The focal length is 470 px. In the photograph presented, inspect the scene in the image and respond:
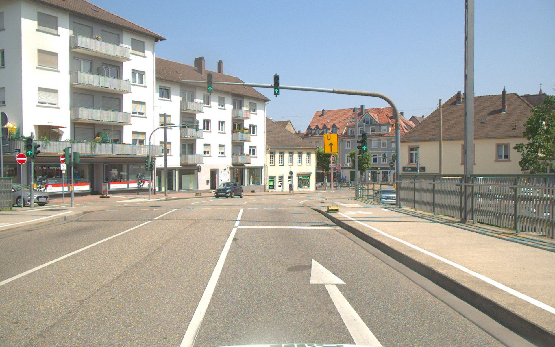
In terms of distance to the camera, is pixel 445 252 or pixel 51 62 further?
pixel 51 62

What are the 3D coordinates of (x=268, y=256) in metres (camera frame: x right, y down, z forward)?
(-0.25, 1.54, 8.79)

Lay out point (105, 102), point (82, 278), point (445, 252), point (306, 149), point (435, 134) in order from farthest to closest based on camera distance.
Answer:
point (306, 149), point (435, 134), point (105, 102), point (445, 252), point (82, 278)

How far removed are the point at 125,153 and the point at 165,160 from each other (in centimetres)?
359

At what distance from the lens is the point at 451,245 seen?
920 cm

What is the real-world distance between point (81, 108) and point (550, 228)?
37.3m

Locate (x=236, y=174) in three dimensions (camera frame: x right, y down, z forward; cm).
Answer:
(-553, 42, 5636)

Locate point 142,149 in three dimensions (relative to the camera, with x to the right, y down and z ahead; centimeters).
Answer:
(-1318, -195, 4397)

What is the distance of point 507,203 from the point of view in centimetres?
1106

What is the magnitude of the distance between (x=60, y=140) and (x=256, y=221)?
29.1m

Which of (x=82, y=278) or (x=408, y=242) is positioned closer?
(x=82, y=278)

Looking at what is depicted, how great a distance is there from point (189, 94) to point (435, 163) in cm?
2970

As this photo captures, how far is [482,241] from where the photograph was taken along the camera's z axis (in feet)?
31.4

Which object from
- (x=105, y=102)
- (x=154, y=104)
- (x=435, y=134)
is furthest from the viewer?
(x=435, y=134)

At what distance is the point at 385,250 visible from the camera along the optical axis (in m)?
9.69

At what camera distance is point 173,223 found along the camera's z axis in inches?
598

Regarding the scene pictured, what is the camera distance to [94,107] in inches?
1623

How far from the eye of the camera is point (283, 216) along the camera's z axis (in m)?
17.3

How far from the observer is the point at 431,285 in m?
6.59

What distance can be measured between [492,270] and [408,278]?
1.19 metres

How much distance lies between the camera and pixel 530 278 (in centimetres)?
622

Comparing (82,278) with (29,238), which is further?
(29,238)

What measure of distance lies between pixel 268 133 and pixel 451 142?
27644 mm
